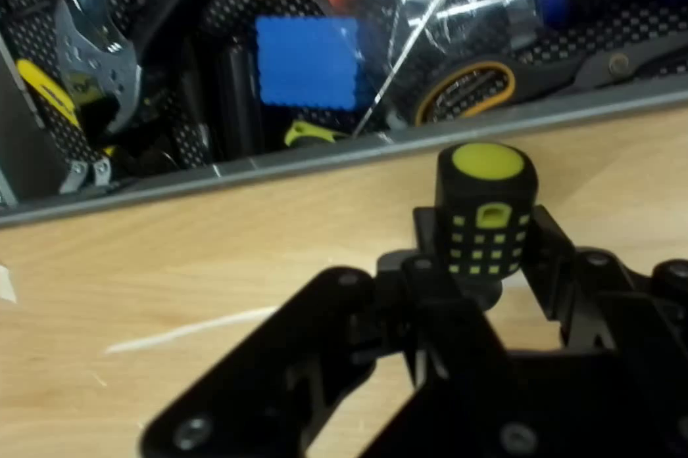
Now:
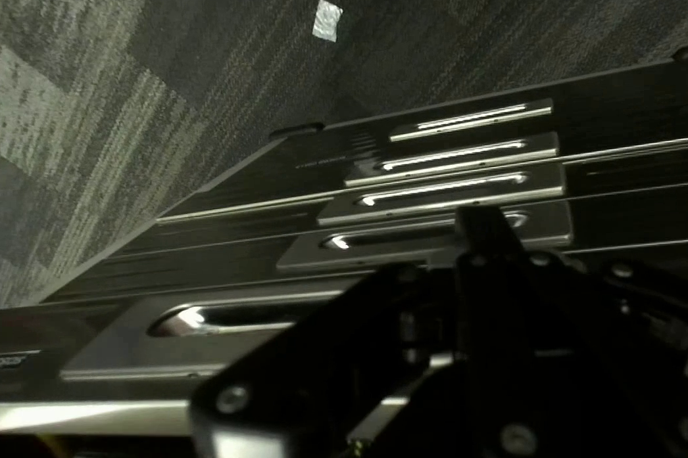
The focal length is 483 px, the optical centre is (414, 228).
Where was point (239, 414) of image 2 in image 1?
on the gripper
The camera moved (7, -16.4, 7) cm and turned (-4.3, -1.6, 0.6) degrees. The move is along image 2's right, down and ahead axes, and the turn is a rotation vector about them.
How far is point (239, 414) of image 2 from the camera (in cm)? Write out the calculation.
Match in image 1: it moves with the camera, so can't triangulate
Depth by eye ~ 7.9 cm
